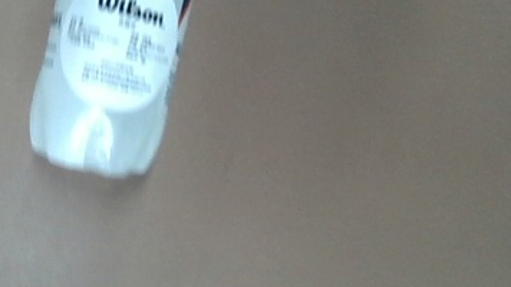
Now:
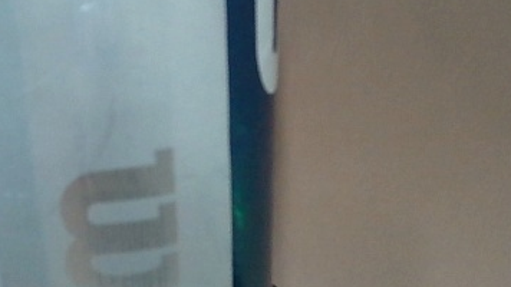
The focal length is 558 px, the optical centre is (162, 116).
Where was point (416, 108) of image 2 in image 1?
out of view
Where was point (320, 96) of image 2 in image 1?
out of view
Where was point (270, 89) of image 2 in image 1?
moved
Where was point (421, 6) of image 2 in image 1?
out of view
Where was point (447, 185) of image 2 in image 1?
out of view
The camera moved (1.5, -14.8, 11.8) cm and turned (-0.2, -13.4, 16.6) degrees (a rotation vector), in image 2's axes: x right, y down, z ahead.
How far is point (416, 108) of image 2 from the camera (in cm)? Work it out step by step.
Match in image 1: out of view, so can't triangulate
Depth by eye ≈ 21.2 cm
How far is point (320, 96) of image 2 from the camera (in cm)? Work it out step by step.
Match in image 1: out of view, so can't triangulate
Depth by eye ≈ 21.5 cm
